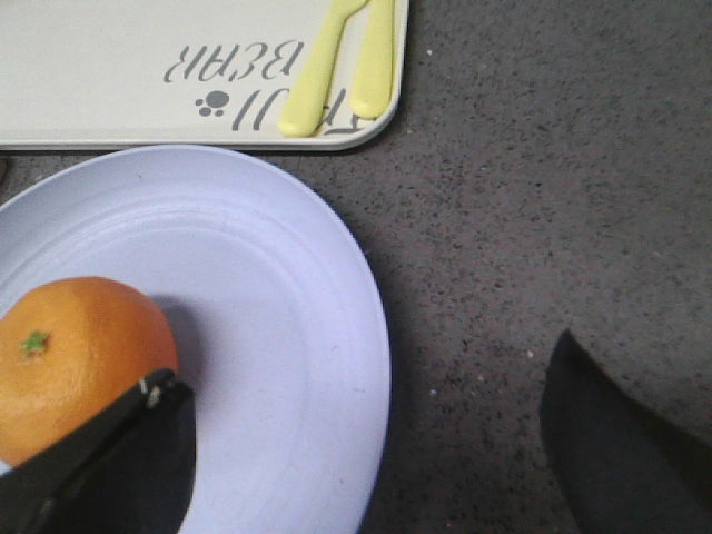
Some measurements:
If the end effector travels 83 millimeters straight along where it's pointed, does it stop short of the plate at 258,277? Return a boolean. true
How far do the fingertips need to slide left or right to match up with the orange? A rough figure will do. Tell me briefly. Maybe 97 millimeters to the left.
With 90 millimeters more along my pointing direction, would I still be short of the orange? Return a boolean. false
Does the plate at 258,277 lie left or right of the jaws? Tell me briefly. It's left for the plate at 258,277.
